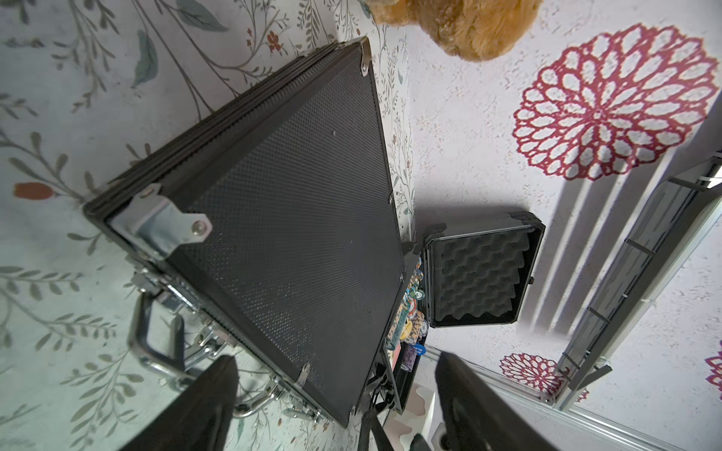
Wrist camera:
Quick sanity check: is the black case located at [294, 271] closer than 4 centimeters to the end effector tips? no
